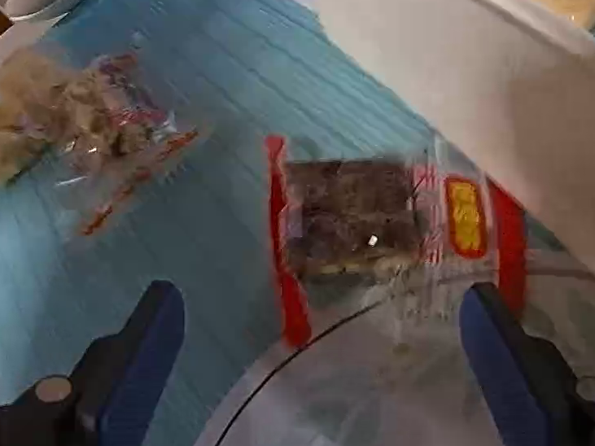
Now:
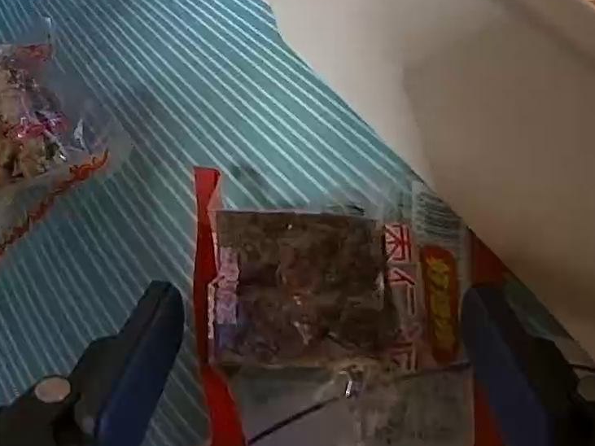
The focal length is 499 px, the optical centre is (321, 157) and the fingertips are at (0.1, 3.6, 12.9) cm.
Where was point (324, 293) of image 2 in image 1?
[367, 213]
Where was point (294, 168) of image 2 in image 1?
[341, 130]
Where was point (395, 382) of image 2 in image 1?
[425, 271]
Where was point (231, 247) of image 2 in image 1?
[296, 184]
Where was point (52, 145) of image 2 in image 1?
[149, 129]
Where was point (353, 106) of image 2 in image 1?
[386, 85]
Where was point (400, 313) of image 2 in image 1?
[427, 224]
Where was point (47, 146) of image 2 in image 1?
[145, 129]
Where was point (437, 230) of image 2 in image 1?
[457, 165]
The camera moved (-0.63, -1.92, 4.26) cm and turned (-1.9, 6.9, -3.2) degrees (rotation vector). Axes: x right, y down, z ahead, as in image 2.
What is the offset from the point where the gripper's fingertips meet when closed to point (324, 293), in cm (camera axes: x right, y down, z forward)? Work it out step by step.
Same point in image 1: (367, 213)
Lens distortion: small
Corrected for the turn = (367, 213) rotated by (1.9, -6.9, 3.2) degrees = (304, 197)
Disparity in y = 197 − 293 = -96 px
Pixels from centre = 197 − 157 = 40 px
Depth = (focal length × move down − pixels from centre × move ahead) ÷ disparity = (499 × (-1.92) − 40 × 4.26) ÷ (-96) = (-958.08 − 170.4) ÷ (-96) = -1128.48 ÷ (-96) = 11.8 cm
Right of the camera = (x − centre x) × depth ÷ focal length = (324 − 321) × 11.8 ÷ 499 = 0.1 cm
Down from the camera = (y − centre y) × depth ÷ focal length = (293 − 157) × 11.8 ÷ 499 = 3.2 cm
Offset = (right, down, depth) − fingertips = (0.1, 3.2, 11.8) − (0.1, 3.6, 12.9) = (0.0, -0.4, -1.1) cm
Between the fingers? yes
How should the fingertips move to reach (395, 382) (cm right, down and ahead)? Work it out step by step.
Same point in image 1: (425, 271)
Lens distortion: too large to triangulate
Estimated depth ≈ 11.5 cm
Right of the camera ≈ 1.9 cm
Down from the camera ≈ 5.6 cm
Offset = (right, down, depth) − fingertips = (1.9, 5.6, 11.5) − (0.1, 3.6, 12.9) = (1.8, 2.0, -1.4) cm
Between the fingers? maybe
